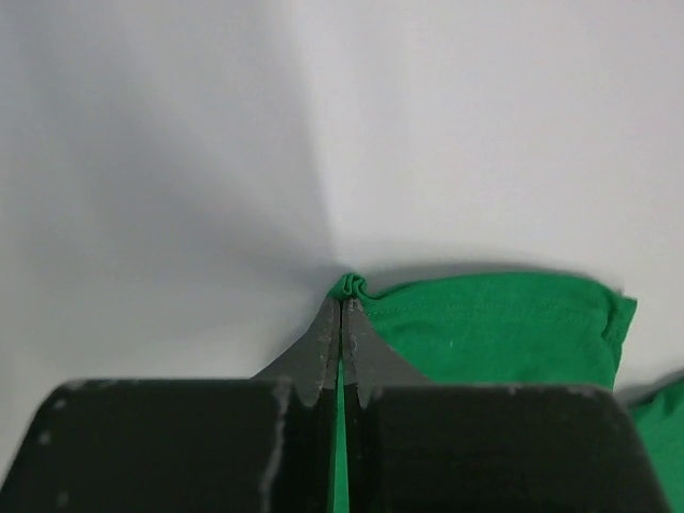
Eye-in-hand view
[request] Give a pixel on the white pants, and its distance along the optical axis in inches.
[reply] Not in view
[request] Does this frame include the bright green cloth t-shirt? Answer yes or no.
[reply] Yes
[request] Distance of point 539,257 from the lens (inches)?
[reply] Roughly 6.9 in
